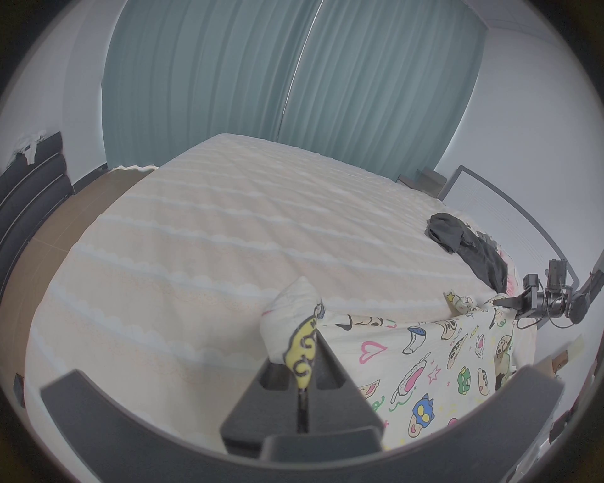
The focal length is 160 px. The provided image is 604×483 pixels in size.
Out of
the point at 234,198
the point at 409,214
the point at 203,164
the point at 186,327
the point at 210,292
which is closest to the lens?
the point at 186,327

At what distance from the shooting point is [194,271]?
17.5cm

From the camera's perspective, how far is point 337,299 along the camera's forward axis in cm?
20.5

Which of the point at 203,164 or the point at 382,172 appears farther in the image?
the point at 382,172

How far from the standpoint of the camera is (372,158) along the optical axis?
1.315m

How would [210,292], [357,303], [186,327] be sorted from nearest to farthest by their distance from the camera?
[186,327] → [210,292] → [357,303]

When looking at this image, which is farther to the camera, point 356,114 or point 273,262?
point 356,114

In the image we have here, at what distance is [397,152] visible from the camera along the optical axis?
1.292 m

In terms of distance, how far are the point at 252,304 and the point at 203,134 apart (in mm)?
1458

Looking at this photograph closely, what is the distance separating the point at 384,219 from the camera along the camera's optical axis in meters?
0.462

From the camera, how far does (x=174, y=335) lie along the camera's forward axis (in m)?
0.117

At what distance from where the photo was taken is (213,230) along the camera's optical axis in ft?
0.771

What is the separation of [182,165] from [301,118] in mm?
1014

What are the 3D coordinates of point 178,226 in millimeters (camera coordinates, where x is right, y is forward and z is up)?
(-191, 218, 23)

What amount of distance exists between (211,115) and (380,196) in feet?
4.284

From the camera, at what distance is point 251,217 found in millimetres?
284

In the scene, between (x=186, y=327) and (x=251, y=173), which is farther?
(x=251, y=173)

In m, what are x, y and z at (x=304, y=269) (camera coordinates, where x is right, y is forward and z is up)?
(0.004, 0.230, -0.040)

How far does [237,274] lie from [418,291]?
0.317m

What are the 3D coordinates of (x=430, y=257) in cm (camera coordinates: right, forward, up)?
(36.1, 38.4, -4.5)

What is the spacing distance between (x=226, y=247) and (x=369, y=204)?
459 millimetres

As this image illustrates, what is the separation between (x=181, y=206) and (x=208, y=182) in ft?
0.380

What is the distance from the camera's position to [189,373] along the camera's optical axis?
0.326ft
